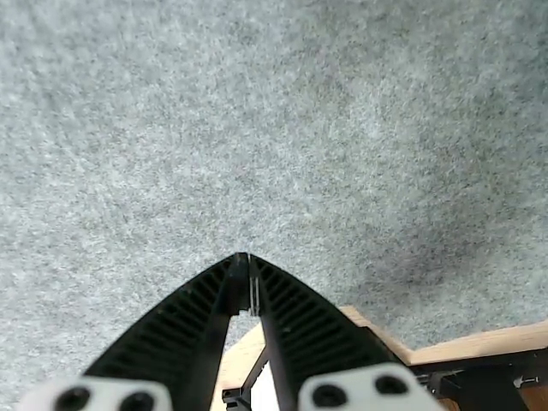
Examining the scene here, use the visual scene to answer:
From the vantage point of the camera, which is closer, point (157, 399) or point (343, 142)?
point (157, 399)

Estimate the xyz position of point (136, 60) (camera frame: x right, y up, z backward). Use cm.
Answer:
(-5.4, 6.0, -16.5)

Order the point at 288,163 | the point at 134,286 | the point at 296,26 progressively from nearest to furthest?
the point at 296,26 < the point at 288,163 < the point at 134,286

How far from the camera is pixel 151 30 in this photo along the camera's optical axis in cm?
15.9

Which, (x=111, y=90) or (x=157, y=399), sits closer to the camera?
(x=157, y=399)

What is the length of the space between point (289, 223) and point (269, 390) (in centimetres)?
14.6

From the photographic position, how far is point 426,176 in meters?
0.200

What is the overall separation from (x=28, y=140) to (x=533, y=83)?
0.234 metres

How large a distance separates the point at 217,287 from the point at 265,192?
0.305 feet

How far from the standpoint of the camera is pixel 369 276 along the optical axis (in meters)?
0.234

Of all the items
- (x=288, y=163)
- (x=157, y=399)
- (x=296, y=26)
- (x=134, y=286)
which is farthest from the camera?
(x=134, y=286)

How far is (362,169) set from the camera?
0.645 feet

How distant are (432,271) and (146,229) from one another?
168 millimetres

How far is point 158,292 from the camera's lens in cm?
23.7

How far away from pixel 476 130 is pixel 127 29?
0.164 meters

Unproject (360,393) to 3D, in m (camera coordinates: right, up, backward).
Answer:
(0.018, -0.035, -0.072)

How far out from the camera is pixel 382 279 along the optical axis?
0.775ft

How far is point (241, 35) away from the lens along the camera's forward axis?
16.1cm

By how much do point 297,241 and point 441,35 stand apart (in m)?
0.120

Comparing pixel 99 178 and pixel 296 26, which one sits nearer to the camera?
pixel 296 26

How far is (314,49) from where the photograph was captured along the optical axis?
0.165 meters

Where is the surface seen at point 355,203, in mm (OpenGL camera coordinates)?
(49, -1, -207)

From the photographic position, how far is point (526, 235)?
0.732 feet
